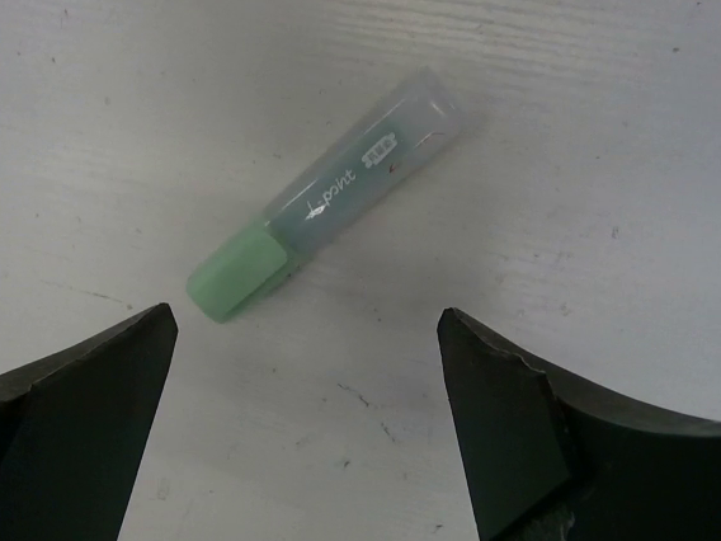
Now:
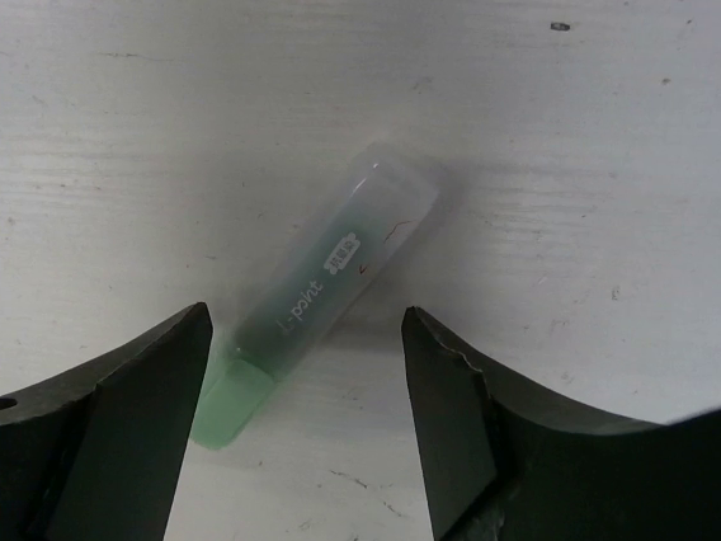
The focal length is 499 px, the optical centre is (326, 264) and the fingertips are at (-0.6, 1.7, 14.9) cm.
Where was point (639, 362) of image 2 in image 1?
[629, 302]
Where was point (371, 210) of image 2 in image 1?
[411, 117]
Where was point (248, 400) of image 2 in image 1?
[259, 272]
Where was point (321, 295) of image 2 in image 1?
[352, 185]
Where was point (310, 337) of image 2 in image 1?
[338, 227]
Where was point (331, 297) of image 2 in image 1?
[361, 190]
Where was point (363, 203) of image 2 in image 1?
[405, 113]
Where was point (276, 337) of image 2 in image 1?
[302, 217]
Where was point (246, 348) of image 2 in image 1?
[272, 223]
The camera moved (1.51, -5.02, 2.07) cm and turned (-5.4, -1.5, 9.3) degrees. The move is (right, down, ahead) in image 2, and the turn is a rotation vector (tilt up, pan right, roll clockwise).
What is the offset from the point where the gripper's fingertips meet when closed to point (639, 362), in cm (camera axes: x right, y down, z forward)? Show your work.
Same point in image 1: (629, 302)
Lens distortion: small
Without the rotation = (629, 302) rotated by (5.4, 1.5, -9.3) degrees = (646, 204)
Parallax in y = 204 − 362 = -158 px
Pixels from centre = 204 − 264 = -60 px
Depth = (focal length × move down − pixels from centre × move ahead) / parallax = (499 × (-5.02) − (-60) × 2.07) / (-158) = (-2504.98 − (-124.2)) / (-158) = -2380.78 / (-158) = 15.1 cm
Right of the camera = (x − centre x) × depth / focal length = (639 − 326) × 15.1 / 499 = 9.5 cm
Down from the camera = (y − centre y) × depth / focal length = (362 − 264) × 15.1 / 499 = 3.0 cm
From the fingertips = (right, down, depth) − fingertips = (9.5, 3.0, 15.1) − (-0.6, 1.7, 14.9) = (10.1, 1.3, 0.2) cm
Between the fingers? no
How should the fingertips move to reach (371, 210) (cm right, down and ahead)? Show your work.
Same point in image 1: (411, 117)
Lens distortion: small
Without the rotation = (411, 117) rotated by (5.4, 1.5, -9.3) degrees = (398, 50)
Parallax in y = 50 − 210 = -160 px
Pixels from centre = 50 − 264 = -214 px
Depth = (focal length × move down − pixels from centre × move ahead) / parallax = (499 × (-5.02) − (-214) × 2.07) / (-160) = (-2504.98 − (-442.98)) / (-160) = -2062 / (-160) = 12.9 cm
Right of the camera = (x − centre x) × depth / focal length = (371 − 326) × 12.9 / 499 = 1.2 cm
Down from the camera = (y − centre y) × depth / focal length = (210 − 264) × 12.9 / 499 = -1.4 cm
From the fingertips = (right, down, depth) − fingertips = (1.2, -1.4, 12.9) − (-0.6, 1.7, 14.9) = (1.8, -3.1, -2.0) cm
Between the fingers? no
